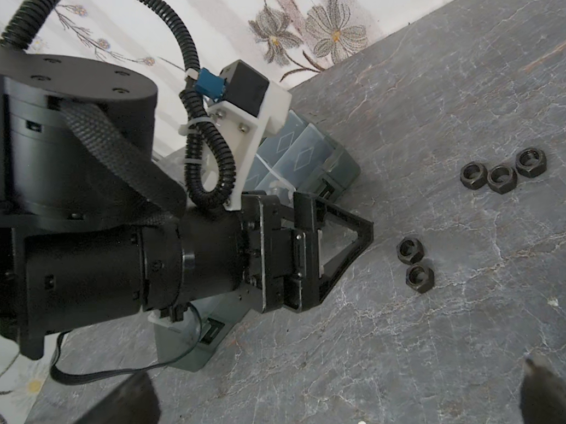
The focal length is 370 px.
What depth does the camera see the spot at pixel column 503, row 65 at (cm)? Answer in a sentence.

Seen from the camera, the spot at pixel column 503, row 65 lies at a depth of 34 cm.

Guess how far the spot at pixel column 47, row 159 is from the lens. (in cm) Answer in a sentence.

The depth of the spot at pixel column 47, row 159 is 16 cm.

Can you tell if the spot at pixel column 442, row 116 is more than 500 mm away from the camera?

No

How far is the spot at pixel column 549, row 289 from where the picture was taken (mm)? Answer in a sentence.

The spot at pixel column 549, row 289 is at a depth of 233 mm.

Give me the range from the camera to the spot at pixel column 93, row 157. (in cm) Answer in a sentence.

The distance between the lens and the spot at pixel column 93, row 157 is 17 cm.

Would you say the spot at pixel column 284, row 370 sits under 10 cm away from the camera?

No

